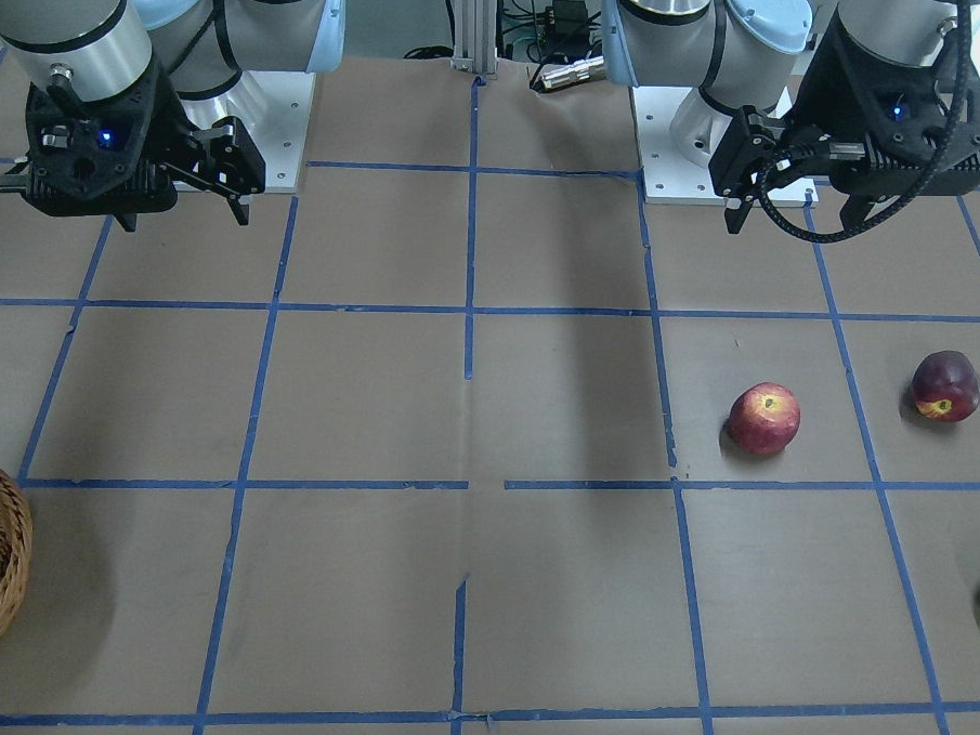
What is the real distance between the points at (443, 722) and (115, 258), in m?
0.717
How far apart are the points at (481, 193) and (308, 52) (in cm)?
28.6
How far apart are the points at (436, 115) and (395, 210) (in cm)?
20.3
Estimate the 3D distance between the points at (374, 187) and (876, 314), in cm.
70.4
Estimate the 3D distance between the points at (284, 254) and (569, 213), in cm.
38.9
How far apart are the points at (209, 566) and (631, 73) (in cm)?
76.8
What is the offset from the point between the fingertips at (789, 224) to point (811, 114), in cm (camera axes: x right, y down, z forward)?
-2.5, -4.7, -11.0
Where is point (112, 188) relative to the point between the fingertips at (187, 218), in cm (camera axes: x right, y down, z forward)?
3.3, 1.9, -17.6
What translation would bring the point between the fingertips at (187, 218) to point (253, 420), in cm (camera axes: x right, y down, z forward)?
-3.6, 18.6, 25.2
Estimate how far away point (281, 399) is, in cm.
89.7
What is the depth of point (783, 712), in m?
0.746
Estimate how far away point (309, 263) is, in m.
0.993
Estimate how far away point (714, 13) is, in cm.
93.5
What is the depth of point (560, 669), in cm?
76.4
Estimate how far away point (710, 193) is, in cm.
107.9
